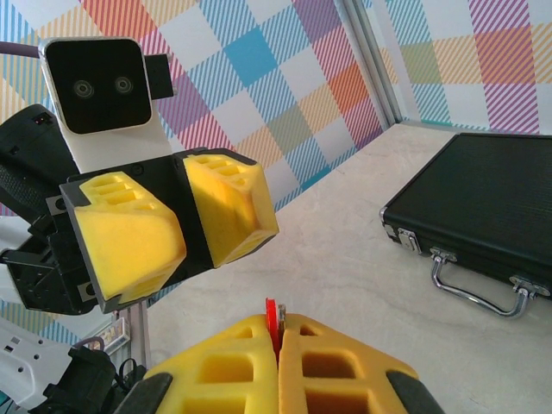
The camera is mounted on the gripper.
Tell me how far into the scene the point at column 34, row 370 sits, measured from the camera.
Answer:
38.4 cm
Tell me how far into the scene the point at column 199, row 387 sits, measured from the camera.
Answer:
6.0 cm
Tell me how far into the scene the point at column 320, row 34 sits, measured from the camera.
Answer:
73.1 cm
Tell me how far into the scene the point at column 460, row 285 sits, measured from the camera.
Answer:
40.5 cm
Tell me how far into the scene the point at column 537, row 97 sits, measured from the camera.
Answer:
52.3 cm
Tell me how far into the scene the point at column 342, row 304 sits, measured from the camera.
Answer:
47.2 cm
